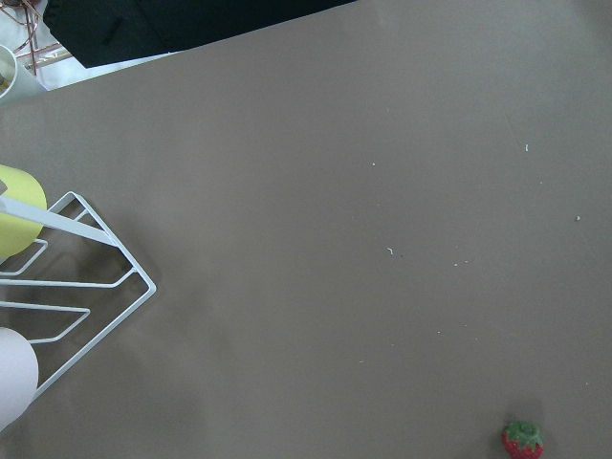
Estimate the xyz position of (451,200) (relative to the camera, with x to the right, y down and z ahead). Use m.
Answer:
(0.138, -0.030, 0.422)

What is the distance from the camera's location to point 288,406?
397mm

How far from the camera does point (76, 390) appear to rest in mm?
413

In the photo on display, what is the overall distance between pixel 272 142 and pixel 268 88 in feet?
0.195

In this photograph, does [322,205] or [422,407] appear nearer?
[422,407]

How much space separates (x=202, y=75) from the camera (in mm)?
465

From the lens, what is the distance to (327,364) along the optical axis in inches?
15.82

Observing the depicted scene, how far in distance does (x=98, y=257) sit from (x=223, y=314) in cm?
13.6

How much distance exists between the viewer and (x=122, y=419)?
1.329 feet

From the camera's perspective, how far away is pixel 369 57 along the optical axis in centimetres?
45.6

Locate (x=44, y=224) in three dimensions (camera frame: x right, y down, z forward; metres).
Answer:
(-0.190, -0.006, 0.321)

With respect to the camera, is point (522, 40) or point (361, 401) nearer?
point (361, 401)

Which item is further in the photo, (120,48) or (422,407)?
(120,48)

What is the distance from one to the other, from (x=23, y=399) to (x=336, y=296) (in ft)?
0.847

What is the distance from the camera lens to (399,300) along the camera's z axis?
0.408 metres

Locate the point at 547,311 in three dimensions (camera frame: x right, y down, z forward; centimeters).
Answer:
(21.6, 7.1, 39.8)

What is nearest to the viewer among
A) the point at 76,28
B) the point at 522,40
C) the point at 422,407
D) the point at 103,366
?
the point at 422,407

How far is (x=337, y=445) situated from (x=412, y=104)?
1.075 ft

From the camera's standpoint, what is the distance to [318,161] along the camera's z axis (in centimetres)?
43.9

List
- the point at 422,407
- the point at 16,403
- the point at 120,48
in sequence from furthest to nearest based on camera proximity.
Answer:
the point at 120,48
the point at 422,407
the point at 16,403

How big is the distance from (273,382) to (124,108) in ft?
1.037

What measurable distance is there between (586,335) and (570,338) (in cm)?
1.5

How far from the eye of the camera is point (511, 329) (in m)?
0.397
